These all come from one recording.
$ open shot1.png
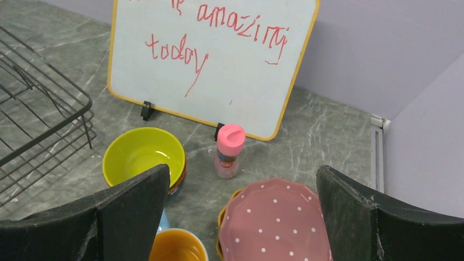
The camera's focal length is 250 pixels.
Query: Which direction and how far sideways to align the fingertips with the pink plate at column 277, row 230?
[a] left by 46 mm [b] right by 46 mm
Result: [b]
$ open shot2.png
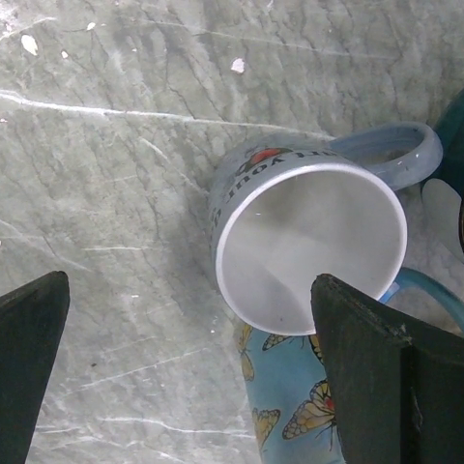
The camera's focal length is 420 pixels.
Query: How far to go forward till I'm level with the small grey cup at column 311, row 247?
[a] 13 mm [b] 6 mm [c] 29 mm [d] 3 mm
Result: [c]
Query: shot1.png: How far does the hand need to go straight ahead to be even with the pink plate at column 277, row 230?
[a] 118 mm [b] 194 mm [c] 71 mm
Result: [c]
